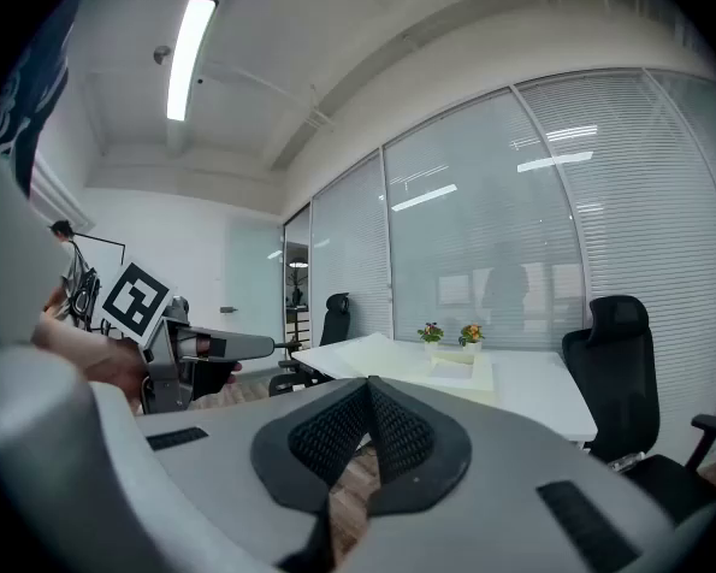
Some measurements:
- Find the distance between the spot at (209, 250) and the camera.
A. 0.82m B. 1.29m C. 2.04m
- C.
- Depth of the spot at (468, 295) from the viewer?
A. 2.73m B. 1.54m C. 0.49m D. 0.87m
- D.
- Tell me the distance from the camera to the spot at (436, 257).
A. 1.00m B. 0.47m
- A.
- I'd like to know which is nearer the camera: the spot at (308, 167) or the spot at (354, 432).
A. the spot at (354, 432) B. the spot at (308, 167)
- A.
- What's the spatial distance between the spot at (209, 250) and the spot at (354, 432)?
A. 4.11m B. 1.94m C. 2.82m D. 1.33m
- C.
